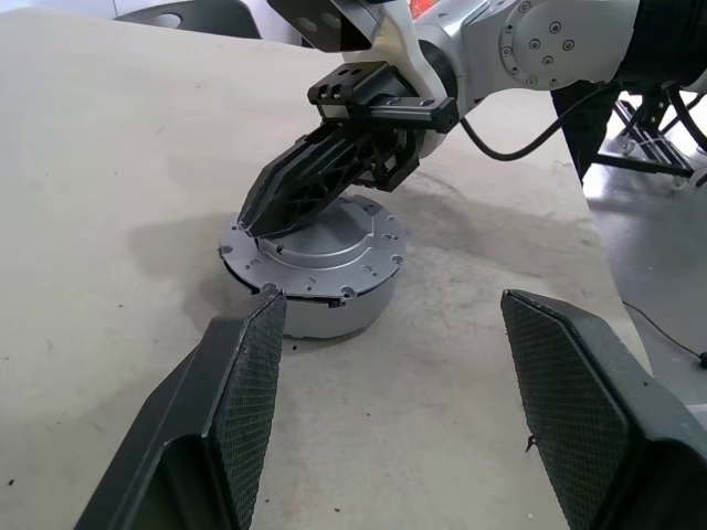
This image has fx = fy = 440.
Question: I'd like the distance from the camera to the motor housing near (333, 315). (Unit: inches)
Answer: 8.2in

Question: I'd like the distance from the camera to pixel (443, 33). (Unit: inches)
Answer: 8.8in

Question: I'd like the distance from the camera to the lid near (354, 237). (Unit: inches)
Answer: 8.8in

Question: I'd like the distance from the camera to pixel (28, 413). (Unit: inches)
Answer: 7.1in

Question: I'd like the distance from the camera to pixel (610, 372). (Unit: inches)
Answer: 2.6in

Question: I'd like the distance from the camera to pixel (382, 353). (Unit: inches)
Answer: 8.8in

